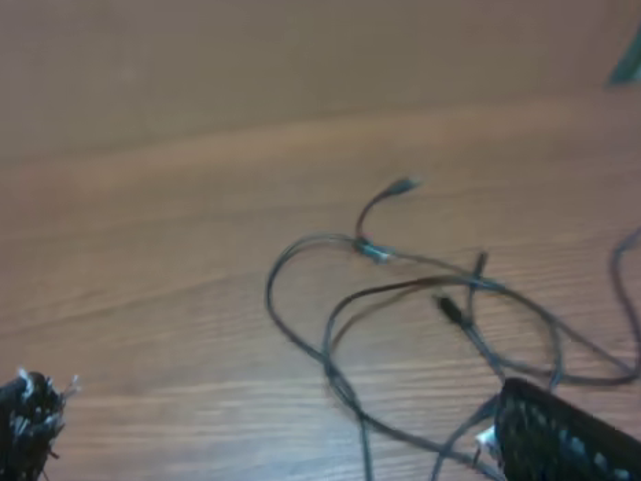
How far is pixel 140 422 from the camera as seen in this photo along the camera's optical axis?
39.4cm

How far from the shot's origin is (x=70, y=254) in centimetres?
51.7

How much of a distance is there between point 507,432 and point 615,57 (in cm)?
73.5

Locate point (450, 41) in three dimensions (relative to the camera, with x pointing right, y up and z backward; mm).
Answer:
(170, 262, -599)

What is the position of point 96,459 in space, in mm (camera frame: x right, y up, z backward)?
(-197, -193, -374)

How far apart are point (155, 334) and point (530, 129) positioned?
21.56 inches

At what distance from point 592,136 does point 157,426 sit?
63.0 centimetres

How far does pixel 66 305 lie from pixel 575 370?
1.687ft

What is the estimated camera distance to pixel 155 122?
626 millimetres

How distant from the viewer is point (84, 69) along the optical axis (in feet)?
1.798

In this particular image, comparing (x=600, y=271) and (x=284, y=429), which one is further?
(x=600, y=271)

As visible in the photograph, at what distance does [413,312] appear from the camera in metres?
0.458

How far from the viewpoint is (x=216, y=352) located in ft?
1.427

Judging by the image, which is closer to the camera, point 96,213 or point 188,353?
point 188,353

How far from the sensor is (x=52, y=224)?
0.549 m

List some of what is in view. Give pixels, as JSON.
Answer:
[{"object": "cables", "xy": [424, 282]}]

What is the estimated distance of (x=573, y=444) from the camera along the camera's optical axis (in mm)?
76
